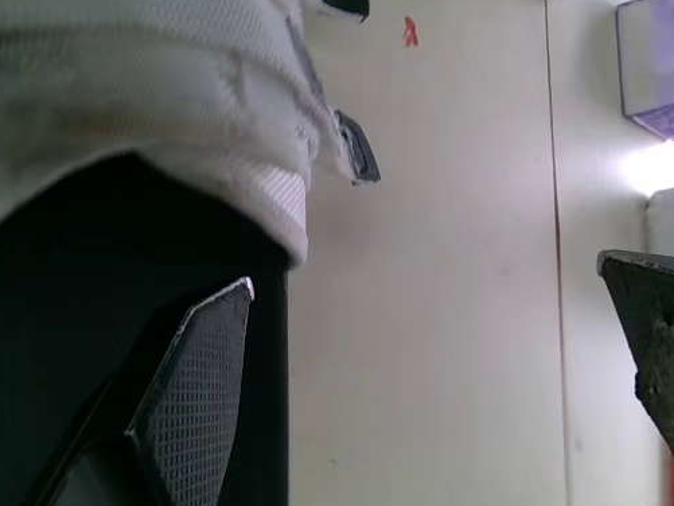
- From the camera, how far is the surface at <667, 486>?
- 38.7 cm
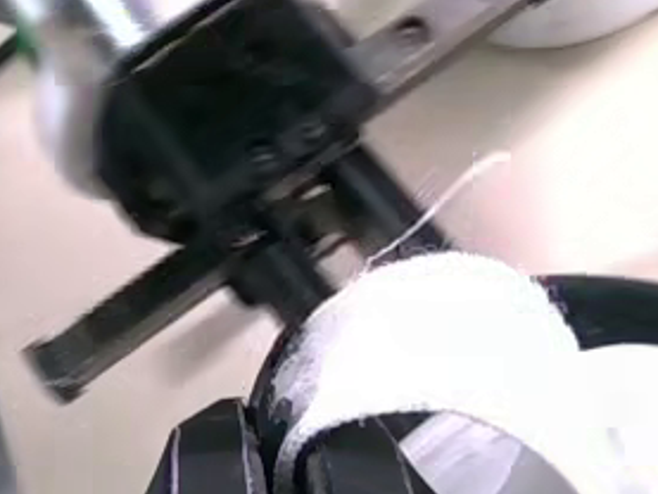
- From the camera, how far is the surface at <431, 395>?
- 8.2 cm
